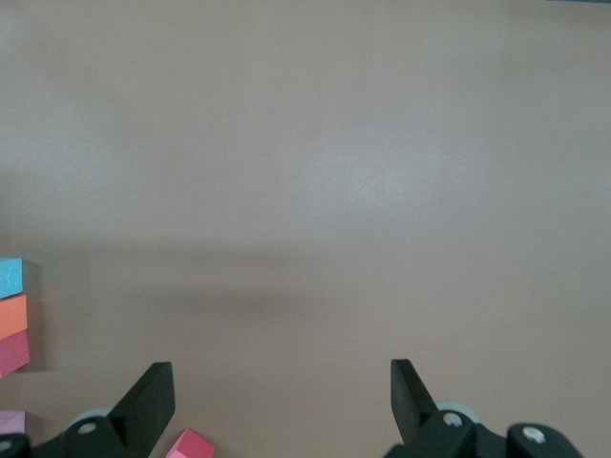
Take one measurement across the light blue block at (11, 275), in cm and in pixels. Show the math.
Physical size ≈ 6.1 cm
Edges: (11, 259), (11, 295)
Size in the image = 295 − 259 = 36 px
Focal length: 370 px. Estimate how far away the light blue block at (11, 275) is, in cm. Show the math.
Depth = focal length × physical size / size in the image = 370 × 6.1 / 36 = 62.7 cm
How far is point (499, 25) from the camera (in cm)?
59.3
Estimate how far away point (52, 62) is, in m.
0.605
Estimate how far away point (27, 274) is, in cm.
62.9
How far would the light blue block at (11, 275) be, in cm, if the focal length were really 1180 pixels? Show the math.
Depth = focal length × physical size / size in the image = 1180 × 6.1 / 36 = 199.9 cm
